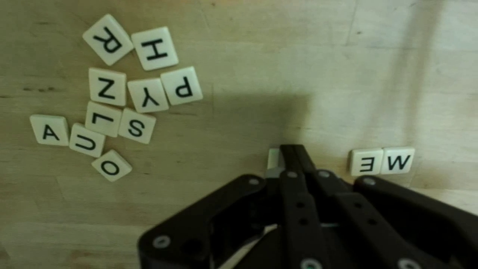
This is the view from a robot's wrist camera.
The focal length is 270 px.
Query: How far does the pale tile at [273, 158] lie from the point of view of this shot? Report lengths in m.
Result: about 0.177 m
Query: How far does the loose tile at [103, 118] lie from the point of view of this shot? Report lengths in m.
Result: about 0.158 m
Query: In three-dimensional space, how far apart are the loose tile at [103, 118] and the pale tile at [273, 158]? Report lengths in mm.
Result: about 105 mm
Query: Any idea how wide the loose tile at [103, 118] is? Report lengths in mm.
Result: about 19 mm
